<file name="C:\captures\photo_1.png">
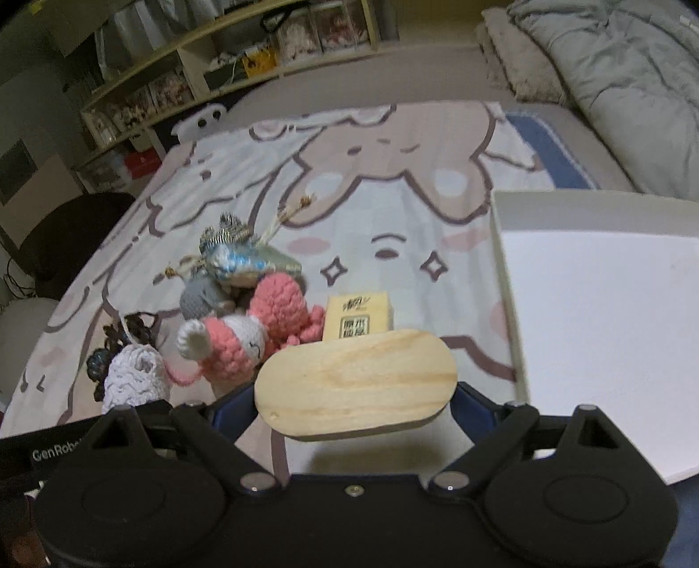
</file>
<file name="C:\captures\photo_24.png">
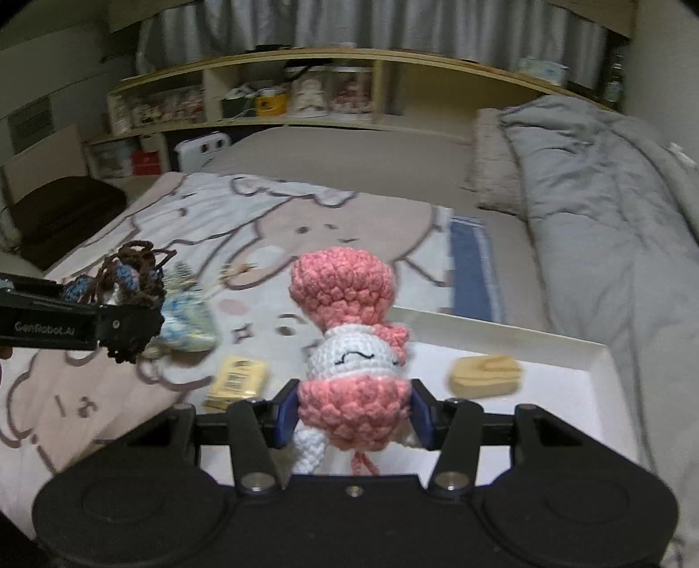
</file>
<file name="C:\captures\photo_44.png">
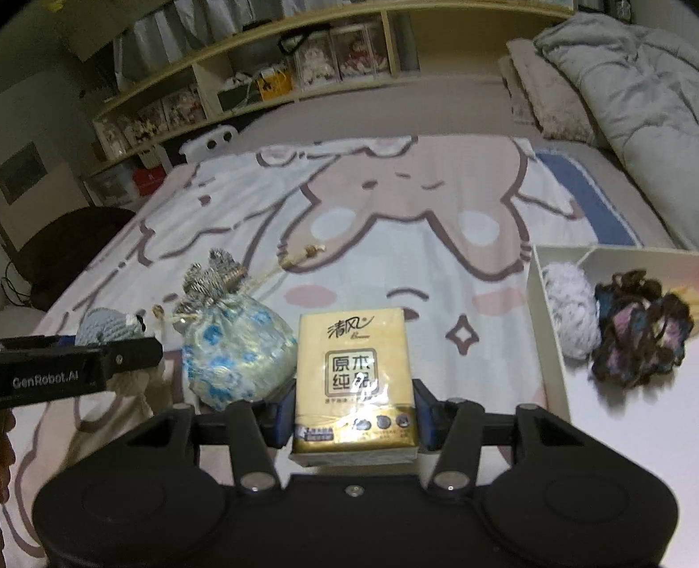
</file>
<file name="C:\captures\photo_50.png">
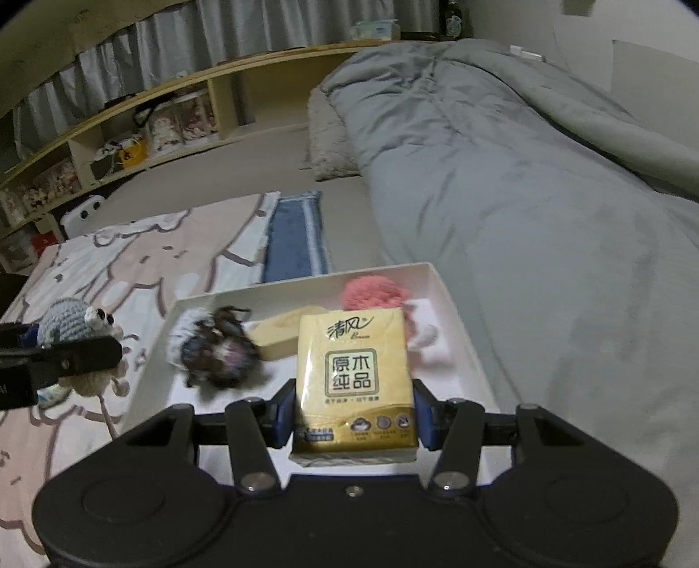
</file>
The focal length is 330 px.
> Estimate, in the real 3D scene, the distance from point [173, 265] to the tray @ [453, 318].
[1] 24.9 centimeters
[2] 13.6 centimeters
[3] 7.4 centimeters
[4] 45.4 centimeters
4
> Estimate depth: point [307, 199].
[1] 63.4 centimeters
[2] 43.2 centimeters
1
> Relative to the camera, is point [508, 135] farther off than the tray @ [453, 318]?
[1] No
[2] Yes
2
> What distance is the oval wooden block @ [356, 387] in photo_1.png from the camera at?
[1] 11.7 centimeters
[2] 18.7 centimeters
1
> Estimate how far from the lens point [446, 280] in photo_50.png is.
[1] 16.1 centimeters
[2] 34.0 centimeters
2
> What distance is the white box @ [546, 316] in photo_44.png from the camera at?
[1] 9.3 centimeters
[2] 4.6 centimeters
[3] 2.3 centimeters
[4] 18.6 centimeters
4
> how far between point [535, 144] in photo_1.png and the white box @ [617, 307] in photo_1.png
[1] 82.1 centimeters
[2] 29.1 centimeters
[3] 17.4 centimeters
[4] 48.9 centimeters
2
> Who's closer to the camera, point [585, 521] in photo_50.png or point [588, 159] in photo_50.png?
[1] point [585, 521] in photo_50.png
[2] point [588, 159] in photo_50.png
1
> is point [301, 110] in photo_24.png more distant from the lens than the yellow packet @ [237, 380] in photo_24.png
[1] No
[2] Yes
2
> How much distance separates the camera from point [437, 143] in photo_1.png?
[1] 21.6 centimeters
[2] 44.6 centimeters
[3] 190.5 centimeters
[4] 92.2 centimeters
2
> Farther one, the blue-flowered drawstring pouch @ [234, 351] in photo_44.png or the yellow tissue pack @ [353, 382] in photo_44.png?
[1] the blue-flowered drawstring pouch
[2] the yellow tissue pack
1
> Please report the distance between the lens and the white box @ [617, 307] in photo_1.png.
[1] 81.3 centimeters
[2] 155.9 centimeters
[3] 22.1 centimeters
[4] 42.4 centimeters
3
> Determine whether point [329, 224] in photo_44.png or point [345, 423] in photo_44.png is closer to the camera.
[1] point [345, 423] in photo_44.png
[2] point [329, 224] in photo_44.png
1
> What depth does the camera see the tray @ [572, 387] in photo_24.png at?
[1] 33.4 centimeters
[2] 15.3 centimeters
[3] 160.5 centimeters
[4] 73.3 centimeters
1
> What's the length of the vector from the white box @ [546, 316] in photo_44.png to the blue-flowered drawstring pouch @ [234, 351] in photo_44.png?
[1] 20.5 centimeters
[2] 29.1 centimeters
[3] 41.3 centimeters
1
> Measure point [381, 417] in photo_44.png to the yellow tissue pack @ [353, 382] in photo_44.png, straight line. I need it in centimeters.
1.8 centimeters
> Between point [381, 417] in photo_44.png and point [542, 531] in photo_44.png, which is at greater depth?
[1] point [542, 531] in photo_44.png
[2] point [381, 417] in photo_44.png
2
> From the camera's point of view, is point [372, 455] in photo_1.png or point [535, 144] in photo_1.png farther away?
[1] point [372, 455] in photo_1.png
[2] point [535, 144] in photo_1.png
2
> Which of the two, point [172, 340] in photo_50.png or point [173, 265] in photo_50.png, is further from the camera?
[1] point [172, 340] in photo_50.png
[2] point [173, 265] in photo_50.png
2
